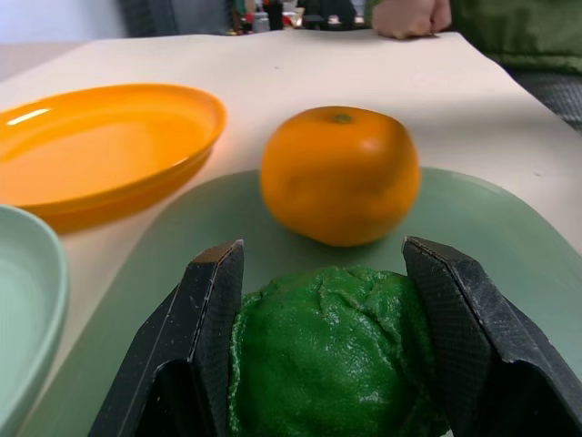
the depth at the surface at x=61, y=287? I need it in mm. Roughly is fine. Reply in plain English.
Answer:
The camera is 146 millimeters from the surface at x=61, y=287.
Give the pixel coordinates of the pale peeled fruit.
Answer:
I can't spot any pale peeled fruit.
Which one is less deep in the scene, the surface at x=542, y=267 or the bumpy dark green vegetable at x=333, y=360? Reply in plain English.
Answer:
The bumpy dark green vegetable at x=333, y=360 is nearer the lens.
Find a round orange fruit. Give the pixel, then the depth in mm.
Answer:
x=340, y=173, 148 millimeters
